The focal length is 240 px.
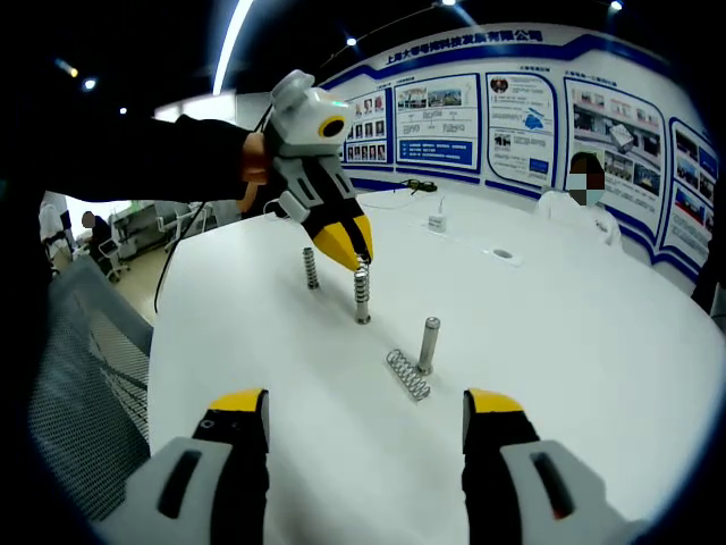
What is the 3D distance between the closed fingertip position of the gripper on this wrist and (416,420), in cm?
6.5

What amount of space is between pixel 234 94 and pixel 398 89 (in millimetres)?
2953

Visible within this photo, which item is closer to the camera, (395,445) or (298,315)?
(395,445)

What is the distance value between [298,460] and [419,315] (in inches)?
7.88

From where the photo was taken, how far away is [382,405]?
0.564ft

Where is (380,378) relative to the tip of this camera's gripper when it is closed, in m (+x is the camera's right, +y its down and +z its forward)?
(0.008, 0.024, 0.071)

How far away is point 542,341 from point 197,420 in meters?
0.359

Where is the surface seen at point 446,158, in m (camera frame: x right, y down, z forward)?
(0.821, -1.262, 2.164)

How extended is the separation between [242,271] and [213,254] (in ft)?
0.519

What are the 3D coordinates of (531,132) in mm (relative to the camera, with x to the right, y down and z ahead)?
(1341, -1208, 1332)

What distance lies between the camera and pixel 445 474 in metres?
0.116

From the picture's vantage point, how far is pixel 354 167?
3.461m

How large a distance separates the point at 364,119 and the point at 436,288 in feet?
11.225

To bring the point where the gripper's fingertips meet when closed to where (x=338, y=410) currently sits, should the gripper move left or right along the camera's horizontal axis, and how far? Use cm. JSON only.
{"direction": "left", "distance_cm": 2.7}

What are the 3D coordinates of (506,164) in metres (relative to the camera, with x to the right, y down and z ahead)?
(1.223, -1.019, 1.668)

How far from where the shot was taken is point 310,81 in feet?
0.533

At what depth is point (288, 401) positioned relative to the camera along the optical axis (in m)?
0.174

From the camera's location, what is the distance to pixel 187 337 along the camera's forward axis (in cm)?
23.1

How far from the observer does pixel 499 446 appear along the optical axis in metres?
0.052

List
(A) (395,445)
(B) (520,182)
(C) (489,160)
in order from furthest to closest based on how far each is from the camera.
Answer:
(C) (489,160), (B) (520,182), (A) (395,445)

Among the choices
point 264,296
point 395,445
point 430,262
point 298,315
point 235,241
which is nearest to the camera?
point 395,445

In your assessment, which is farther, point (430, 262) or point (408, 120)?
point (408, 120)

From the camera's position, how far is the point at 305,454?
13.3cm

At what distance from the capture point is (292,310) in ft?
0.936

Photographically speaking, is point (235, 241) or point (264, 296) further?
point (235, 241)

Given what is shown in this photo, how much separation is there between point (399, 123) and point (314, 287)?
287.3 cm

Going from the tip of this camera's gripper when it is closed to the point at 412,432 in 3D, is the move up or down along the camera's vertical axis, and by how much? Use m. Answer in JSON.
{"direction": "down", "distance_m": 0.051}
